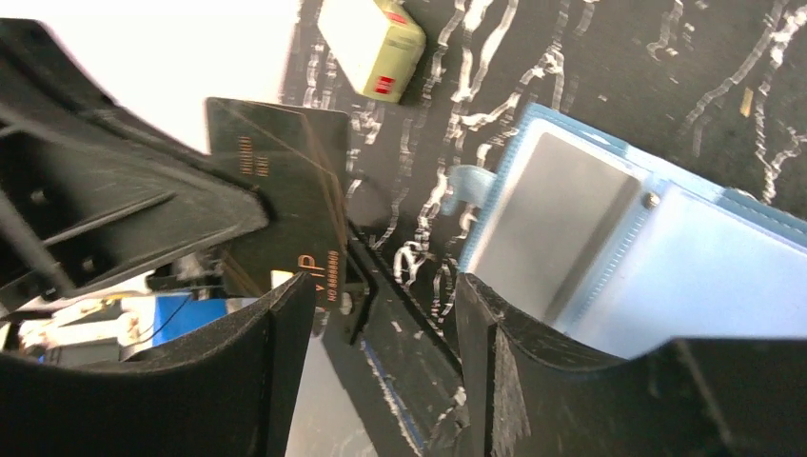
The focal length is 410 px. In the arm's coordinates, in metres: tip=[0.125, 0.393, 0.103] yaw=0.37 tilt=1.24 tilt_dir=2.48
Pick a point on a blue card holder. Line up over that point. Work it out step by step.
Blue card holder: pixel (693, 271)
Spot straight below the gripper: (535, 275)
Gap right in the picture ≈ 0.069 m
Gap up in the picture ≈ 0.003 m
Picture right, in the arm's axes = (cos(yaw), sin(yaw)) = (cos(0.37), sin(0.37)) = (0.932, 0.362)
Picture up, in the arm's axes = (-sin(yaw), cos(yaw)) = (-0.362, 0.932)
Move = gap right × picture right + gap up × picture up = 0.069 × (0.932, 0.362) + 0.003 × (-0.362, 0.932) = (0.063, 0.028) m
New position = tip + move = (0.125, 0.393) + (0.063, 0.028) = (0.188, 0.421) m
Distance to move = √(0.063² + 0.028²) = 0.069 m
Lined up already (within 0.02 m)? 0.069 ≥ 0.02, so no
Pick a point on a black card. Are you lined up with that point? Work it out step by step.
Black card: pixel (278, 145)
Spot straight below the gripper: (535, 275)
Gap right in the picture ≈ -0.017 m
Gap up in the picture ≈ 0.050 m
Picture right, in the arm's axes = (cos(yaw), sin(yaw)) = (cos(0.37), sin(0.37)) = (0.932, 0.362)
Picture up, in the arm's axes = (-sin(yaw), cos(yaw)) = (-0.362, 0.932)
Move = gap right × picture right + gap up × picture up = -0.017 × (0.932, 0.362) + 0.050 × (-0.362, 0.932) = (-0.034, 0.040) m
New position = tip + move = (0.125, 0.393) + (-0.034, 0.040) = (0.091, 0.433) m
Distance to move = √((-0.034)² + 0.040²) = 0.052 m
Lined up (within 0.02 m)? 0.052 ≥ 0.02, so no
